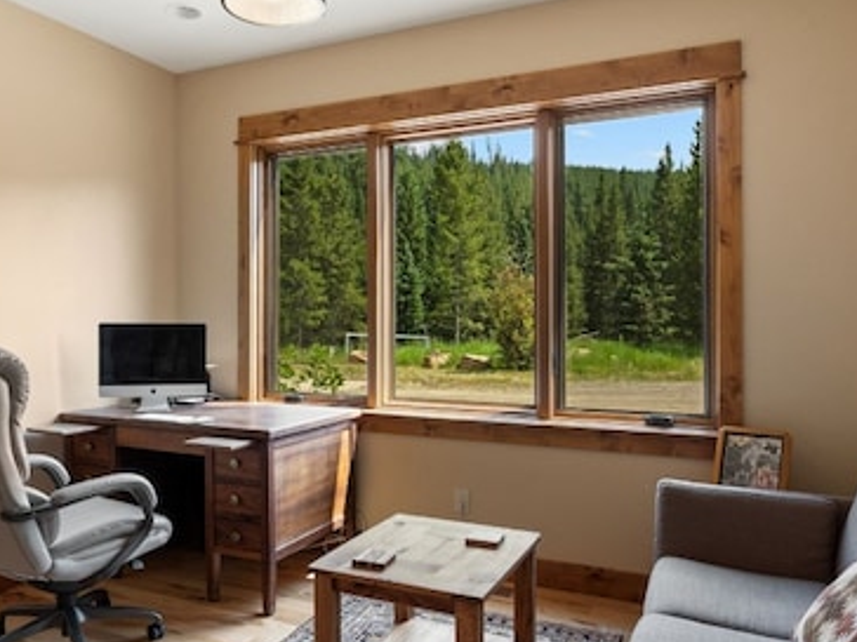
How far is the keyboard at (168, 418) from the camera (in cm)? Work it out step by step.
Edge pixels: (134, 415), (209, 421)
Physical span ≈ 35.7 cm
Span in pixels = √((209 - 134)² + (421 - 415)²) = 75 px
Focal length ≈ 710 px
Depth = focal length × physical span / span in pixels = 710 × 35.7 / 75 = 338.0 cm
